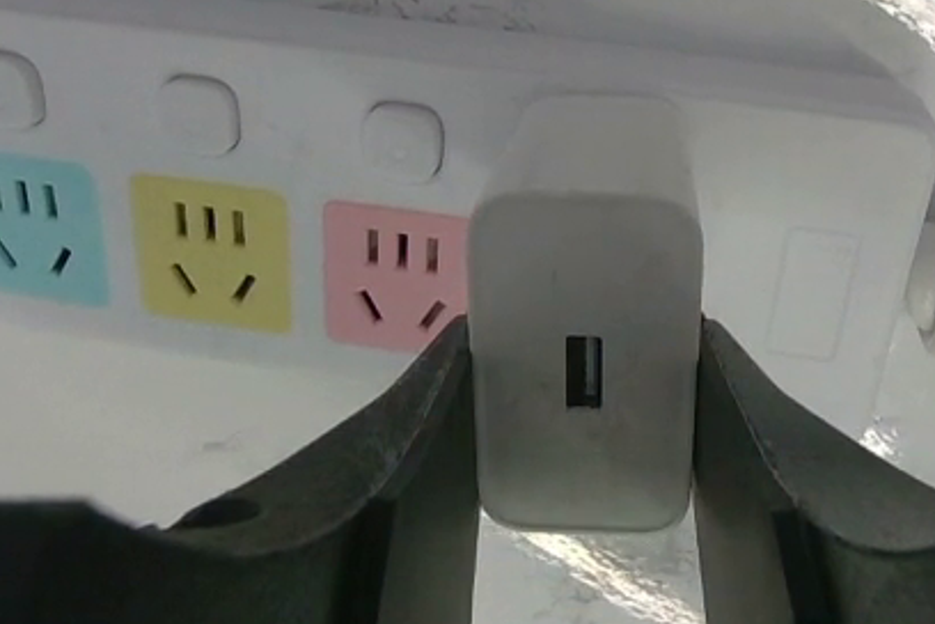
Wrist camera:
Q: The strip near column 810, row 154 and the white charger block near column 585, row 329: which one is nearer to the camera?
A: The white charger block is nearer the lens.
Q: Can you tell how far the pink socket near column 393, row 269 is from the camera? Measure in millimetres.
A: Roughly 185 millimetres.
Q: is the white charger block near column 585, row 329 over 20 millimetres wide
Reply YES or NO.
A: YES
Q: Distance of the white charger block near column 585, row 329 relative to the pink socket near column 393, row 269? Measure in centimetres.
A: They're about 7.3 centimetres apart.
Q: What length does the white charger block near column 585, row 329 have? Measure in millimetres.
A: Roughly 72 millimetres.
